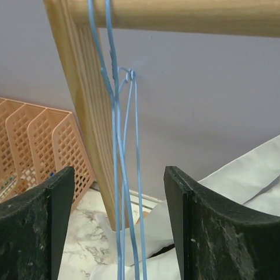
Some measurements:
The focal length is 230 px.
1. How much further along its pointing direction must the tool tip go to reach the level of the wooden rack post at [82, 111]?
96mm
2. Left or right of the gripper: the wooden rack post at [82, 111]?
left
